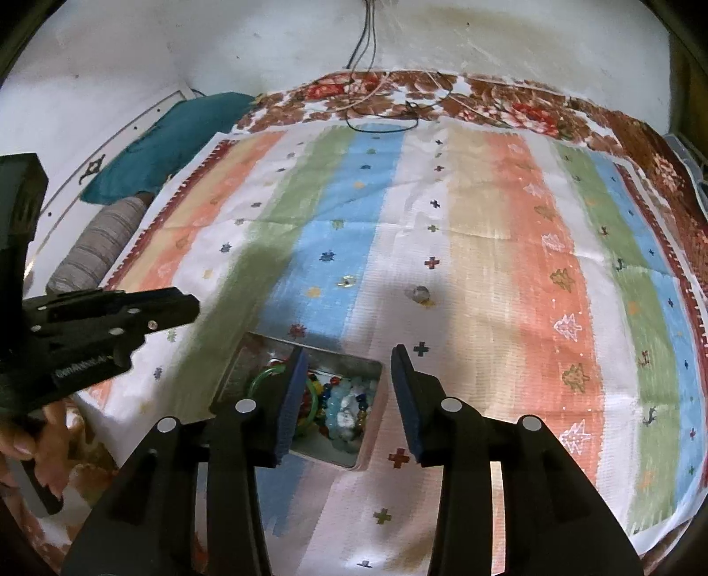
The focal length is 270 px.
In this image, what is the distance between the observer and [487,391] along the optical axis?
0.758ft

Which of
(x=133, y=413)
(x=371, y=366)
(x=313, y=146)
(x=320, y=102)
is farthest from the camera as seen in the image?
(x=320, y=102)

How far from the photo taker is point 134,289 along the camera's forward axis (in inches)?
15.97

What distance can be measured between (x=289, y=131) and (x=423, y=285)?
612mm

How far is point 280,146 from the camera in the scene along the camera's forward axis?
60.7 cm

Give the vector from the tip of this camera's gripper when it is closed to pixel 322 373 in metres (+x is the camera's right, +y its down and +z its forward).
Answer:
(-0.033, 0.051, 0.145)

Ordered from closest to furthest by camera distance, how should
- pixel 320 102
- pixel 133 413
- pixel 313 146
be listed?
pixel 133 413 → pixel 313 146 → pixel 320 102

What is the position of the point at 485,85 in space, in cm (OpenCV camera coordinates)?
(40.4, -62.2, 58.4)

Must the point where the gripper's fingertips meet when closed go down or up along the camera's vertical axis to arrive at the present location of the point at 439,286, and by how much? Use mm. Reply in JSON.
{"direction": "up", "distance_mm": 41}

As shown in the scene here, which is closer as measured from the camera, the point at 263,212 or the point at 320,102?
the point at 263,212

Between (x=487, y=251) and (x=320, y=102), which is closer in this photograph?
(x=487, y=251)

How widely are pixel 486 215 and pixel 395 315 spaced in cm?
21.6

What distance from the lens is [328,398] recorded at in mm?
257

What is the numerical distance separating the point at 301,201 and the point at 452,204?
0.832ft

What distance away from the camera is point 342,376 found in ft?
0.870

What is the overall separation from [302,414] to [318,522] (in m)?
0.112

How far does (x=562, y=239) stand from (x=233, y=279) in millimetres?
498

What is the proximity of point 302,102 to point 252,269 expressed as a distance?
27.92 inches

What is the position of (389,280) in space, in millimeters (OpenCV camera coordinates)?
(43, -11, 327)

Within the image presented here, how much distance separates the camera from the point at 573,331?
0.245m

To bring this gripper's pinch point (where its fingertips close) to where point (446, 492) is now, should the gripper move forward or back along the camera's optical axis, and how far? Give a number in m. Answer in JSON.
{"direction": "back", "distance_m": 0.082}

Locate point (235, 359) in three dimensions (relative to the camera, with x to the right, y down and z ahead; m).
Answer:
(-0.111, 0.066, 0.235)

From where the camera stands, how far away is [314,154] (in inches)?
21.51

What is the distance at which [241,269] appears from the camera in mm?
382

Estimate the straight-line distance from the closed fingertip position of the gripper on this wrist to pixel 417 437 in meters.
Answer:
0.063

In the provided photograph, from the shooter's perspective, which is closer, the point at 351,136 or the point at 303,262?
the point at 303,262

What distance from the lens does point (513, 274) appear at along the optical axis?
0.984 ft
